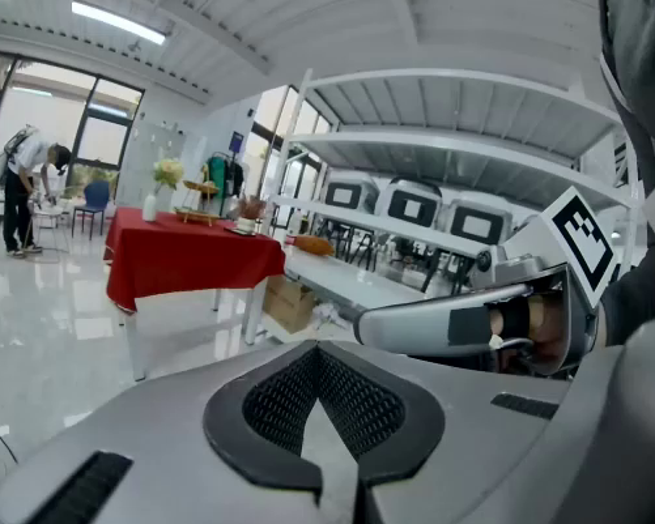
[request] what is distance of pixel (x=315, y=320) to the camera
[reply] roughly 1.37 m
[request] How far into the scene is pixel (x=207, y=82), counting from the camera?
[reply] roughly 2.33 m
[request] How far does pixel (x=314, y=186) lie from the point of view of this shot?
[reply] roughly 6.99 m
[request] How far off is pixel (x=488, y=157) from whoever took this picture?
[reply] roughly 0.69 m
[request] Between pixel (x=400, y=101) and pixel (x=488, y=157), how far is it?
[reply] roughly 0.73 m
